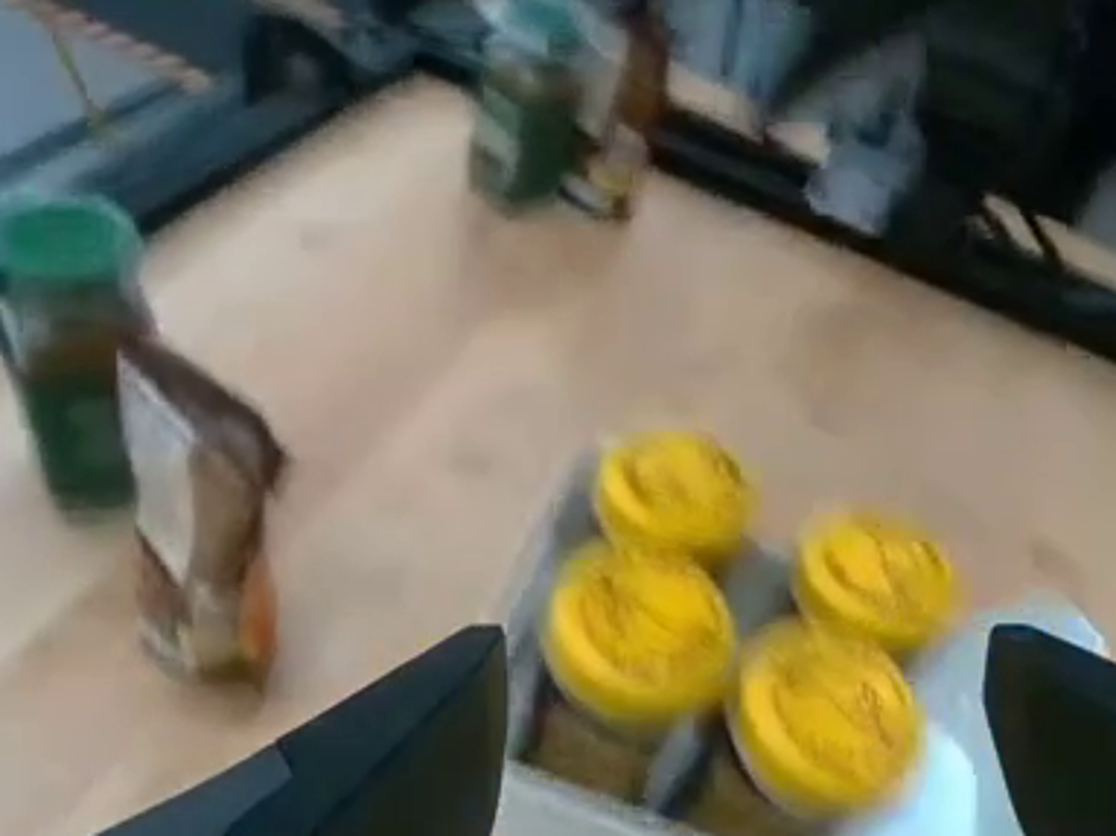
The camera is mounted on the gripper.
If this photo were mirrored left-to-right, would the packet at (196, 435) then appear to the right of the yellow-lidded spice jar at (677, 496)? Yes.
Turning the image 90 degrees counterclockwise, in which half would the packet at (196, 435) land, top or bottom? Bottom.
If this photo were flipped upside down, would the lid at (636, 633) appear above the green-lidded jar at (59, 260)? Yes.
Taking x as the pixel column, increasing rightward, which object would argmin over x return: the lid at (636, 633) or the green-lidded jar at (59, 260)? The green-lidded jar.
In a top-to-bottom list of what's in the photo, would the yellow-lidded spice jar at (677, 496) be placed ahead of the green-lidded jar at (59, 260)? No.
